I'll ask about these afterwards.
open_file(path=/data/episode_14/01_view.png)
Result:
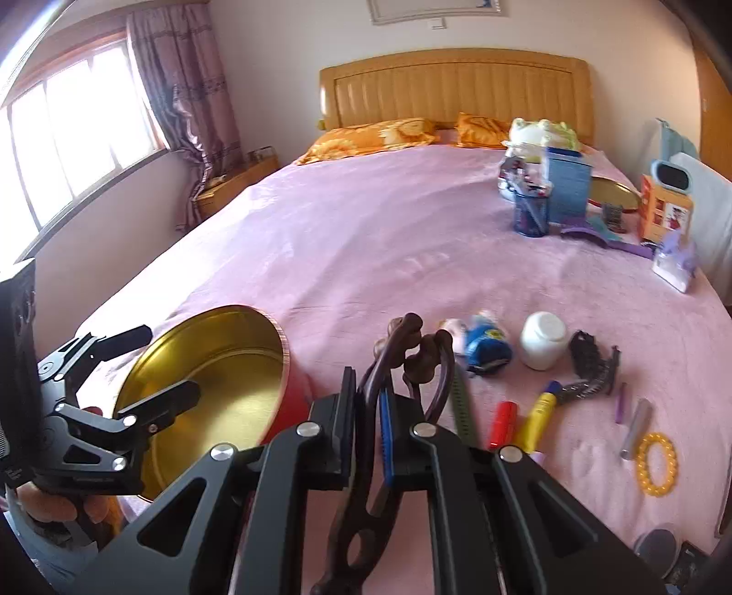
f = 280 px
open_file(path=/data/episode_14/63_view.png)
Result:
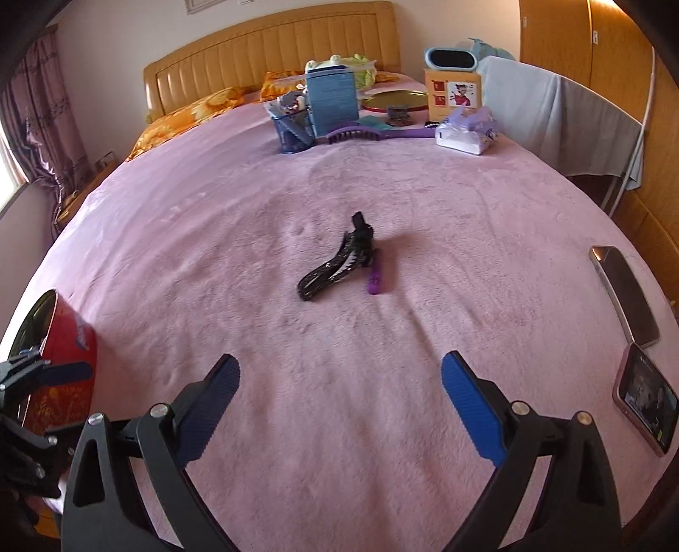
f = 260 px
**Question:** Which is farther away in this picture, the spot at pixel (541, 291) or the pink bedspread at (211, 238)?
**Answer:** pink bedspread at (211, 238)

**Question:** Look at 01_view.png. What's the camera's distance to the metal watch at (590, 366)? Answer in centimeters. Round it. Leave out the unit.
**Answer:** 26

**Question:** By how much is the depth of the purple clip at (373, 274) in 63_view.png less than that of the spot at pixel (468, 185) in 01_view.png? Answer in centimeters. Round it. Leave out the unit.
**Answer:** 47

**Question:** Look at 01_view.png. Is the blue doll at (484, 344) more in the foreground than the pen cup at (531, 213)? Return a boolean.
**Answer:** true

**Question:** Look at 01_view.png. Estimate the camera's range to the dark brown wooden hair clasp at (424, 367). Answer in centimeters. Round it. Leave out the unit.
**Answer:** 15

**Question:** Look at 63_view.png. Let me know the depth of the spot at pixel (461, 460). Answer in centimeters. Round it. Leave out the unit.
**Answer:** 13

